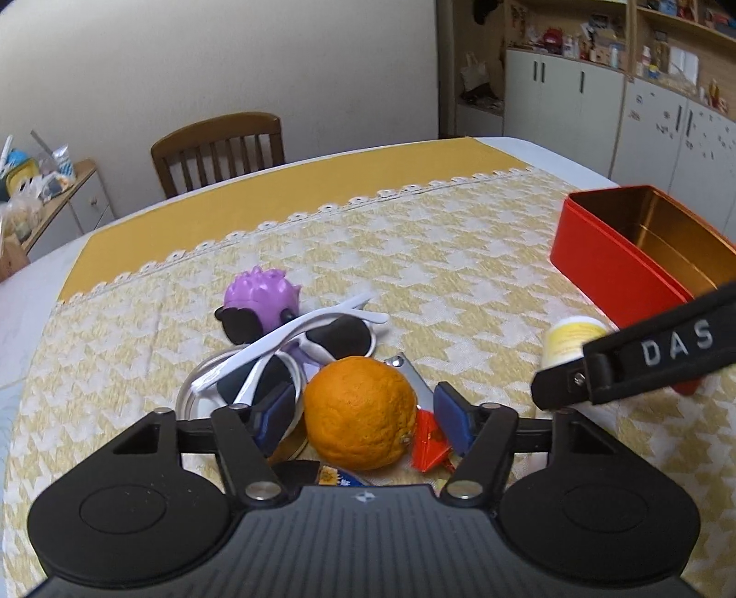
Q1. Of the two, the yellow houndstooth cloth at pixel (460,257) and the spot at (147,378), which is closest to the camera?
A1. spot at (147,378)

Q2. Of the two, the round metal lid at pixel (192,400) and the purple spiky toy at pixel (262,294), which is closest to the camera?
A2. round metal lid

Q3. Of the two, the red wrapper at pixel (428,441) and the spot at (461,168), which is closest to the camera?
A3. red wrapper at pixel (428,441)

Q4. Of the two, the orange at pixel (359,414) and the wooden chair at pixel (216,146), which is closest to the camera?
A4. orange

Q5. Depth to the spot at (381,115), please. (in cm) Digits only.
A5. 115.1

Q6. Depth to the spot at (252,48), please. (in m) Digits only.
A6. 0.825

